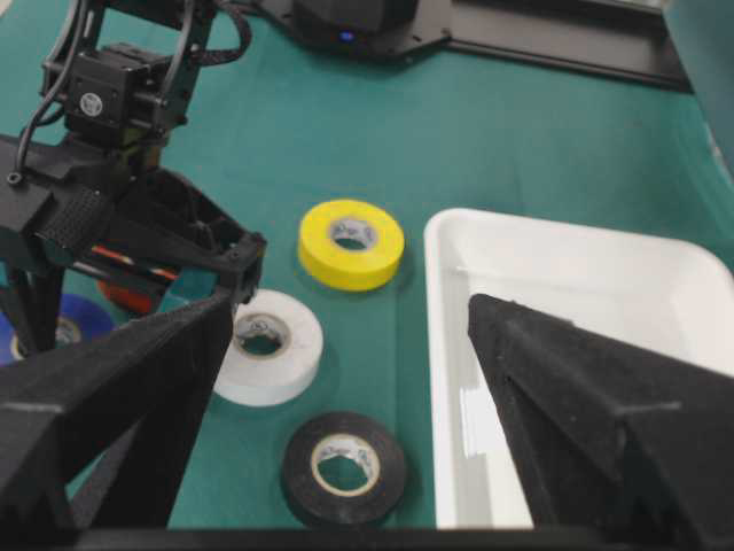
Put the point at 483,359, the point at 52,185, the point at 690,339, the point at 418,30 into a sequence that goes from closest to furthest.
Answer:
the point at 483,359 → the point at 52,185 → the point at 690,339 → the point at 418,30

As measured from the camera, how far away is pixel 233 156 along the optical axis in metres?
0.57

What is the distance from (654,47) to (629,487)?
850mm

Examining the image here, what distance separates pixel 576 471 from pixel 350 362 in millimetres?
339

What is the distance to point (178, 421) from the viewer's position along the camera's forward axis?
0.13 metres

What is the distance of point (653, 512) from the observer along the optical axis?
78mm

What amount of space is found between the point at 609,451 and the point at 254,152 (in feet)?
1.70

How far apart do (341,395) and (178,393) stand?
0.31m

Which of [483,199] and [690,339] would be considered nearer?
[690,339]

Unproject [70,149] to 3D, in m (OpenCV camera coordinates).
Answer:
(-0.124, -0.057, 0.315)

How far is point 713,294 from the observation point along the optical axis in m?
0.51

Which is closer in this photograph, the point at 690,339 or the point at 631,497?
the point at 631,497

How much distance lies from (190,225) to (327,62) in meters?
0.38

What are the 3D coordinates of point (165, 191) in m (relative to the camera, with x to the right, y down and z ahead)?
(-0.097, -0.046, 0.367)

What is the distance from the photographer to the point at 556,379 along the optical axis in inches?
4.19

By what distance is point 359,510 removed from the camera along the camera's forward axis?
0.37 m

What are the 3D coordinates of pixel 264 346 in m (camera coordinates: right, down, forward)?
(-0.060, 0.037, 0.451)

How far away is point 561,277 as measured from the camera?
0.53 m

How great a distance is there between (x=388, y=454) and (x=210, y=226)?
15.1 centimetres

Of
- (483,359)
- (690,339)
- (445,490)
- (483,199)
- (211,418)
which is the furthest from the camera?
(483,199)

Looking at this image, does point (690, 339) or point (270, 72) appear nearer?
point (690, 339)

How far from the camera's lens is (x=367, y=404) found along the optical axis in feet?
1.43

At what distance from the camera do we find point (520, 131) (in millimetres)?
671
